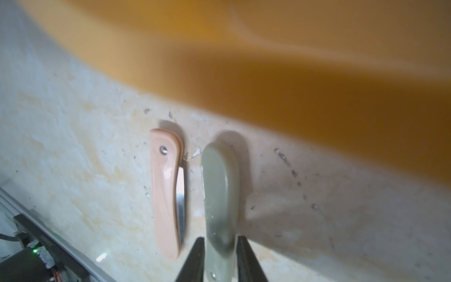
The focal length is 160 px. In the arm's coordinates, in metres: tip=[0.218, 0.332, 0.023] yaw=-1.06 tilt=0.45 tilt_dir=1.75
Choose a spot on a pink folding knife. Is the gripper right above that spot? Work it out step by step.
Pink folding knife: pixel (166, 195)
Spot straight below the gripper: (223, 236)
Gap right in the image ≈ -0.040 m
Gap up in the image ≈ 0.016 m
Image right, in the arm's axes = (cos(yaw), sin(yaw)) = (cos(-1.06), sin(-1.06)) = (0.489, -0.872)
Image up, in the arm's axes = (-sin(yaw), cos(yaw)) = (0.872, 0.489)
Move = gap right * image right + gap up * image up = -0.040 * (0.489, -0.872) + 0.016 * (0.872, 0.489) = (-0.006, 0.043) m
Target = tip + move = (0.218, 0.332) + (-0.006, 0.043) = (0.212, 0.375) m
Length of the move = sqrt((-0.006)^2 + 0.043^2) = 0.043 m
Lined up (within 0.02 m)? 0.043 >= 0.02, so no
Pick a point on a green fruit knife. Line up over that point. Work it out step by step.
Green fruit knife: pixel (220, 190)
Spot straight below the gripper: (223, 236)
Gap right in the image ≈ -0.002 m
Gap up in the image ≈ 0.029 m
Image right, in the arm's axes = (cos(yaw), sin(yaw)) = (cos(-1.06), sin(-1.06)) = (0.489, -0.872)
Image up, in the arm's axes = (-sin(yaw), cos(yaw)) = (0.872, 0.489)
Move = gap right * image right + gap up * image up = -0.002 * (0.489, -0.872) + 0.029 * (0.872, 0.489) = (0.024, 0.016) m
Target = tip + move = (0.218, 0.332) + (0.024, 0.016) = (0.242, 0.348) m
Length of the move = sqrt(0.024^2 + 0.016^2) = 0.029 m
Lined up to begin with (within 0.02 m)? 0.029 >= 0.02, so no
